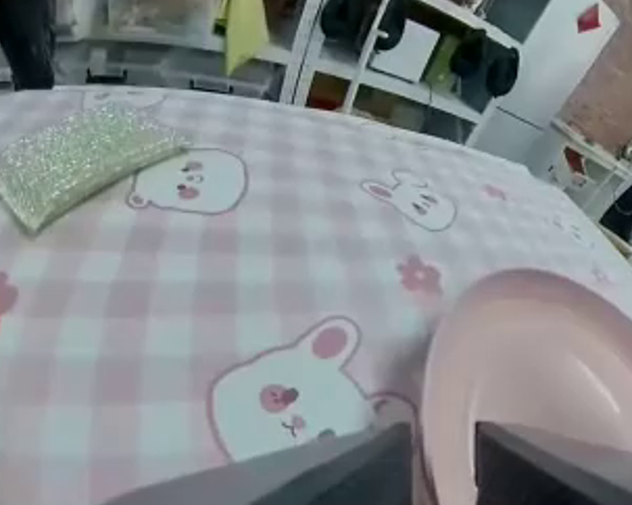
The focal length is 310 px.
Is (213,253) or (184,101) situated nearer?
(213,253)

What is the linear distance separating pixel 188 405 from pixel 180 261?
7.7 centimetres

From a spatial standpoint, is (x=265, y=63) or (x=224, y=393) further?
(x=265, y=63)

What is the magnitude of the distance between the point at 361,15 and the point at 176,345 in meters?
1.394

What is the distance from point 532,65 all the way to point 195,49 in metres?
1.640

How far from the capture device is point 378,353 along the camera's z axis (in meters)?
0.156

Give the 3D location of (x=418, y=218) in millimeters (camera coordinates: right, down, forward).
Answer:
(84, -30, 255)

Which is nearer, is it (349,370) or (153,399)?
(153,399)

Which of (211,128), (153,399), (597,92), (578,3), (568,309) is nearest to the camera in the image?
(153,399)

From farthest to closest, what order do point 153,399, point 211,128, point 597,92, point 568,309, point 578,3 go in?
point 597,92, point 578,3, point 211,128, point 568,309, point 153,399

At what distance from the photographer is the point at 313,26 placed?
3.790 feet

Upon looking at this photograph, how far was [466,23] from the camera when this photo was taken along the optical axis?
1.130m

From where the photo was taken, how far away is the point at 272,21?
1.508 metres

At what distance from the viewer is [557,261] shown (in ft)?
0.869

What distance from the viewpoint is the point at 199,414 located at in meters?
0.123

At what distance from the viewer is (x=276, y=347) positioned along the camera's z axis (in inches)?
5.92

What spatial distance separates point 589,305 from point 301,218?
7.83 inches

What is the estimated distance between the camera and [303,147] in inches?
11.58

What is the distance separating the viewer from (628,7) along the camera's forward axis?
1299 mm

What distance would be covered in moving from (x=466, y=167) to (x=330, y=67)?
3.797ft

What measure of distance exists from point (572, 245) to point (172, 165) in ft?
1.406

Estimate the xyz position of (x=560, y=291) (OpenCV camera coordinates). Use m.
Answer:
(0.140, 0.022, 0.145)

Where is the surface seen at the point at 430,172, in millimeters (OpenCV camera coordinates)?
(122, -92, 328)
